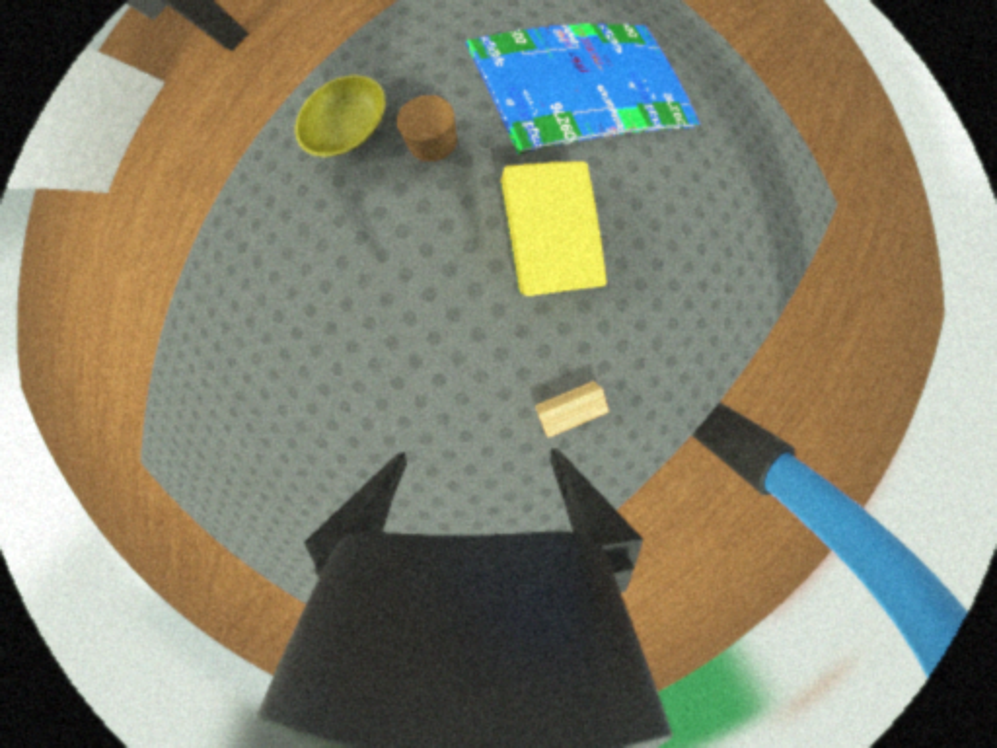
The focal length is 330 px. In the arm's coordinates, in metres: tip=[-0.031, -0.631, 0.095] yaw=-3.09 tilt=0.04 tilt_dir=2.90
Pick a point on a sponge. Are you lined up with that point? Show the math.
Sponge: at (553, 226)
Spot straight below the gripper: (476, 382)
Error right in the image: about 0.066 m
Error up in the image: about 0.135 m
Image right, in the arm's axes = (cos(yaw), sin(yaw)) = (cos(-3.09), sin(-3.09)) = (-0.999, -0.052)
Image up, in the arm's axes = (-sin(yaw), cos(yaw)) = (0.052, -0.999)
Move = error right * image right + error up * image up = 0.066 * (-0.999, -0.052) + 0.135 * (0.052, -0.999) = (-0.059, -0.138) m
Goal = tip + move = (-0.031, -0.631) + (-0.059, -0.138) = (-0.090, -0.769) m
Length of the move = sqrt((-0.059)^2 + (-0.138)^2) = 0.150 m
Lined up (within 0.02 m)? 0.150 >= 0.02, so no
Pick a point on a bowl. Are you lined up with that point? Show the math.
Bowl: at (339, 115)
Spot straight below the gripper: (476, 382)
Error right in the image: about -0.122 m
Error up in the image: about 0.273 m
Image right, in the arm's axes = (cos(yaw), sin(yaw)) = (cos(-3.09), sin(-3.09)) = (-0.999, -0.052)
Image up, in the arm's axes = (-sin(yaw), cos(yaw)) = (0.052, -0.999)
Move = error right * image right + error up * image up = -0.122 * (-0.999, -0.052) + 0.273 * (0.052, -0.999) = (0.136, -0.266) m
Goal = tip + move = (-0.031, -0.631) + (0.136, -0.266) = (0.105, -0.897) m
Length of the move = sqrt(0.136^2 + (-0.266)^2) = 0.299 m
Lined up (within 0.02 m)? 0.299 >= 0.02, so no
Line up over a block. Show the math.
Block: at (571, 408)
Spot straight below the gripper: (476, 382)
Error right in the image: about 0.085 m
Error up in the image: about -0.022 m
Image right, in the arm's axes = (cos(yaw), sin(yaw)) = (cos(-3.09), sin(-3.09)) = (-0.999, -0.052)
Image up, in the arm's axes = (-sin(yaw), cos(yaw)) = (0.052, -0.999)
Move = error right * image right + error up * image up = 0.085 * (-0.999, -0.052) + (-0.022) * (0.052, -0.999) = (-0.086, 0.018) m
Goal = tip + move = (-0.031, -0.631) + (-0.086, 0.018) = (-0.117, -0.613) m
Length of the move = sqrt((-0.086)^2 + 0.018^2) = 0.088 m
Lined up to begin with (within 0.02 m)? 0.088 >= 0.02, so no
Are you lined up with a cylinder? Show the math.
Cylinder: at (429, 127)
Spot straight below the gripper: (476, 382)
Error right in the image: about -0.028 m
Error up in the image: about 0.217 m
Image right, in the arm's axes = (cos(yaw), sin(yaw)) = (cos(-3.09), sin(-3.09)) = (-0.999, -0.052)
Image up, in the arm's axes = (-sin(yaw), cos(yaw)) = (0.052, -0.999)
Move = error right * image right + error up * image up = -0.028 * (-0.999, -0.052) + 0.217 * (0.052, -0.999) = (0.039, -0.215) m
Goal = tip + move = (-0.031, -0.631) + (0.039, -0.215) = (0.008, -0.846) m
Length of the move = sqrt(0.039^2 + (-0.215)^2) = 0.219 m
Lined up (within 0.02 m)? 0.219 >= 0.02, so no
